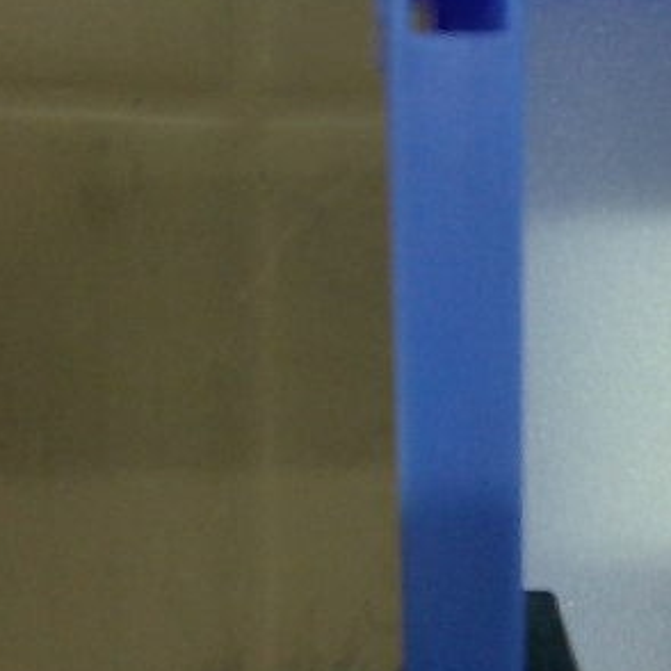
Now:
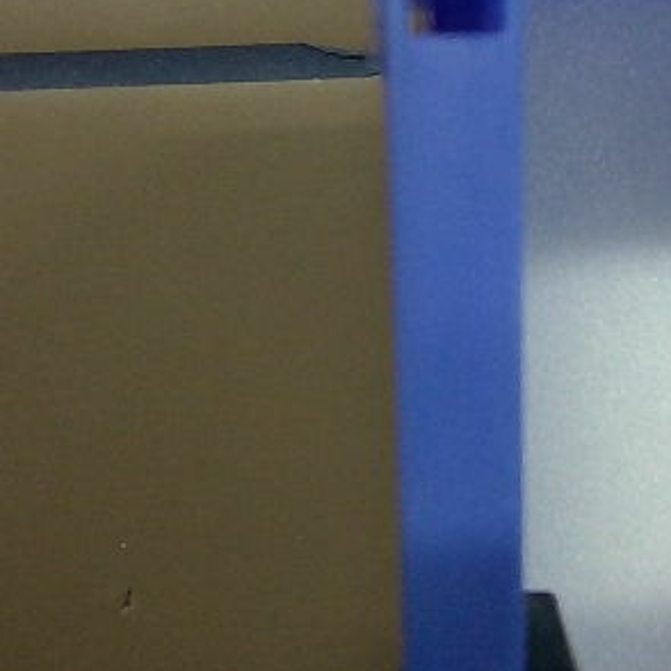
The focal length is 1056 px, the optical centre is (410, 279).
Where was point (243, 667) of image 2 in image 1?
out of view
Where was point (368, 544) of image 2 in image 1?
out of view
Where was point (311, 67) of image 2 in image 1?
out of view
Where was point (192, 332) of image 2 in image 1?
out of view
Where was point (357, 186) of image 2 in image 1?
out of view
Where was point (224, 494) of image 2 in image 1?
out of view
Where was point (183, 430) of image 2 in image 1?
out of view
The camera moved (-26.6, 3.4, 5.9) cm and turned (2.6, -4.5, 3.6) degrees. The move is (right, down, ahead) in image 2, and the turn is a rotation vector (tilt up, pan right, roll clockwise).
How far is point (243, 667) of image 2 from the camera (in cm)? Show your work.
In image 1: out of view, so can't triangulate
Estimated depth: about 32.7 cm
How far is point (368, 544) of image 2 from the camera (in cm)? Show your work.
In image 1: out of view, so can't triangulate
Estimated depth: about 31.8 cm
